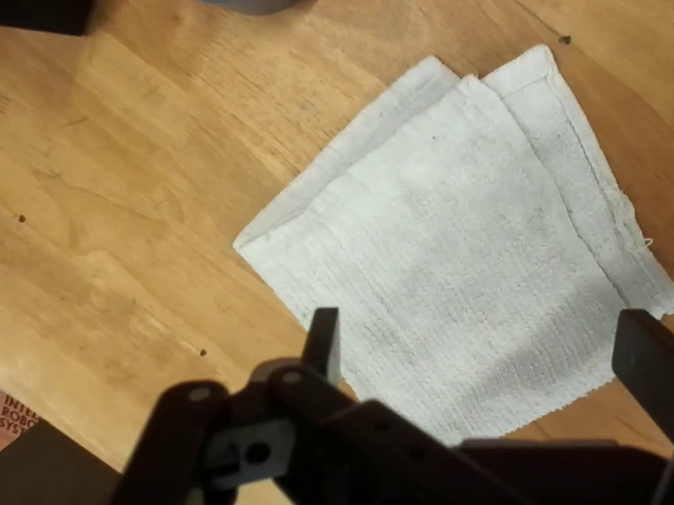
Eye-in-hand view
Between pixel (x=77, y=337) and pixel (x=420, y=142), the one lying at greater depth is pixel (x=77, y=337).
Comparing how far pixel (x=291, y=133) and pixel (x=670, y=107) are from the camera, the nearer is pixel (x=670, y=107).
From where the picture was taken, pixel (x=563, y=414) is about 32.4 cm away.
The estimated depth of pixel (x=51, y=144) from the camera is 36.7 cm.
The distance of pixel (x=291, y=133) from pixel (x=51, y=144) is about 17.1 cm.
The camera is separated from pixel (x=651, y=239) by 27.5 cm.
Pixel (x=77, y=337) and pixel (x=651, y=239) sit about 40.8 cm from each other.
